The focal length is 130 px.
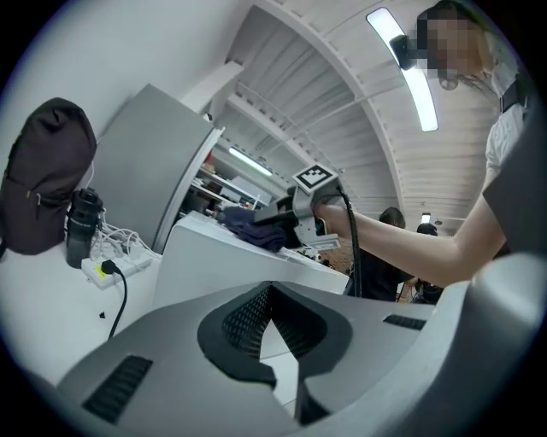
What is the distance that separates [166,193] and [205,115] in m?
0.640

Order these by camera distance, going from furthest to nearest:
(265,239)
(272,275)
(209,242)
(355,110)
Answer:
1. (355,110)
2. (265,239)
3. (272,275)
4. (209,242)

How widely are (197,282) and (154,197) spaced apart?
2.144 ft

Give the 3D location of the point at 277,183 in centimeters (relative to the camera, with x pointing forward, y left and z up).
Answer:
(428.7, -16.1, 116.2)

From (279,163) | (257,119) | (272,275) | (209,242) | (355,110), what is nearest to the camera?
(209,242)

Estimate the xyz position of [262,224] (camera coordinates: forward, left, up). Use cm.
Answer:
(27.4, 2.1, -1.7)

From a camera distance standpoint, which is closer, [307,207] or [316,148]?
[307,207]

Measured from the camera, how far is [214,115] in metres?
1.648

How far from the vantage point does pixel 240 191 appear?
335.2 centimetres

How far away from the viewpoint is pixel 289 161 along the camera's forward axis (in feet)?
10.473

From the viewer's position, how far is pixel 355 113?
1334 mm

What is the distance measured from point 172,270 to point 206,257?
4.5 cm

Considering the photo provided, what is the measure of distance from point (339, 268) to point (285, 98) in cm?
541.3

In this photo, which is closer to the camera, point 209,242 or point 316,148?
point 209,242

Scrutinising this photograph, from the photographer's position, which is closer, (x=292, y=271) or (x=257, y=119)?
(x=292, y=271)

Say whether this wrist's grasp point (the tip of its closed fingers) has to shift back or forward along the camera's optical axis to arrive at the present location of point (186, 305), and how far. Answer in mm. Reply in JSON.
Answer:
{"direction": "back", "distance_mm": 44}

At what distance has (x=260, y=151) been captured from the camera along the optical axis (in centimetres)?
320.4

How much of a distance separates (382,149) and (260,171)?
3390mm

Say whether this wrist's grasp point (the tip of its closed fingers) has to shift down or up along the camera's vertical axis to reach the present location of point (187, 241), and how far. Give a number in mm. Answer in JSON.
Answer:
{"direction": "up", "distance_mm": 25}

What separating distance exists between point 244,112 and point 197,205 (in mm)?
2157

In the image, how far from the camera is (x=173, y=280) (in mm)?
125

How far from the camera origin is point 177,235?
0.124 meters

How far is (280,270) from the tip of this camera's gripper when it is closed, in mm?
101

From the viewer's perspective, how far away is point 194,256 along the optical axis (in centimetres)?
13.6

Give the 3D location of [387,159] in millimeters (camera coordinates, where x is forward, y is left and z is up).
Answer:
(1512, -1789, 906)

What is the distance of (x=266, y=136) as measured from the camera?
2.559m

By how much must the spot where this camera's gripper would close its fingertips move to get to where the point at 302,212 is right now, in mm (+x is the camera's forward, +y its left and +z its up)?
(102, -43, 61)
